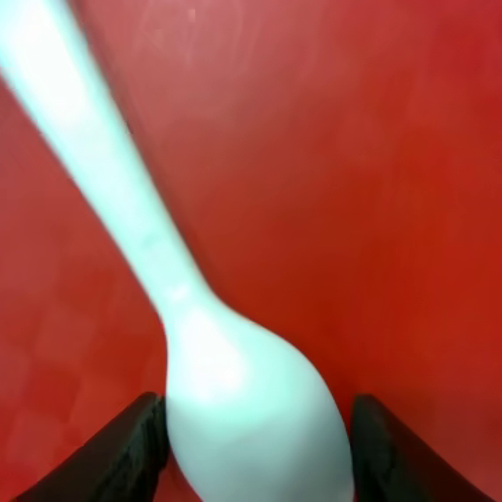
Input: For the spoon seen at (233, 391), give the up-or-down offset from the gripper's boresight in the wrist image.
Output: Up by 0.6 centimetres.
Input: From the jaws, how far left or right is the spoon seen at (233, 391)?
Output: Left by 0.4 centimetres.
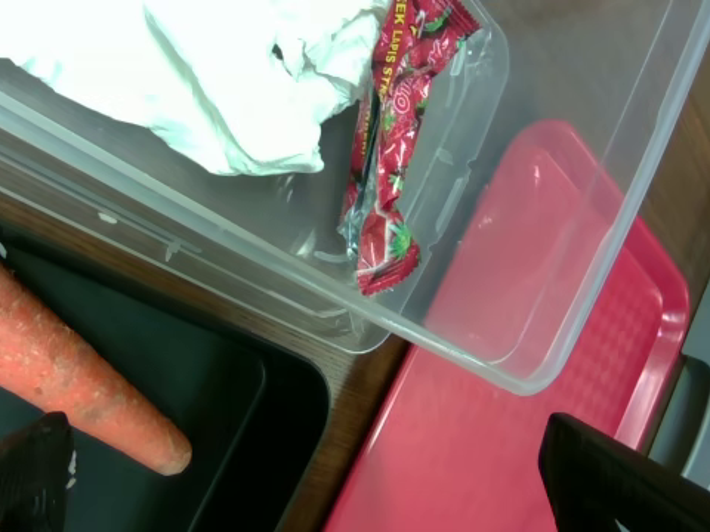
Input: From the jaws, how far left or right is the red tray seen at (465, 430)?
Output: Right by 9.8 centimetres.
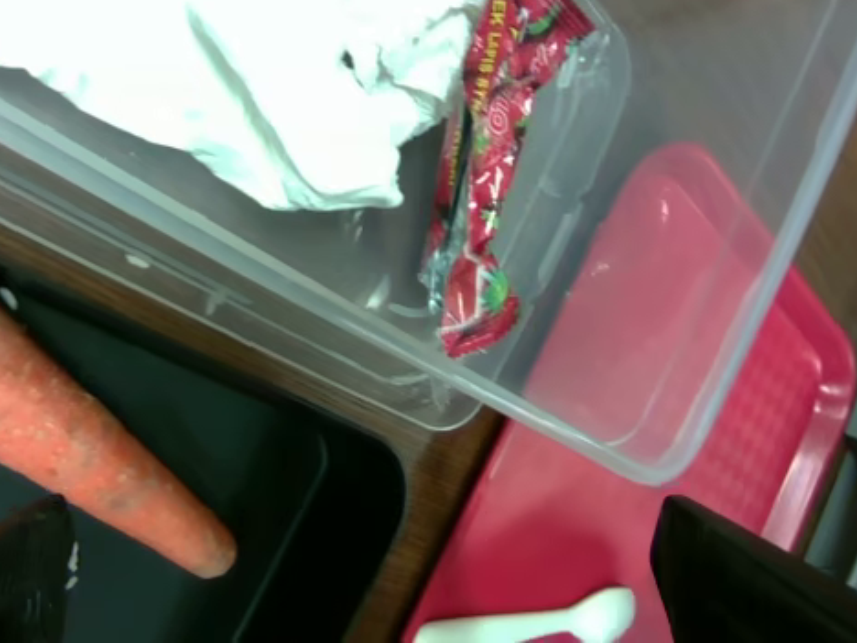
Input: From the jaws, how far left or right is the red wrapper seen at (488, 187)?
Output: Right by 4.3 centimetres.
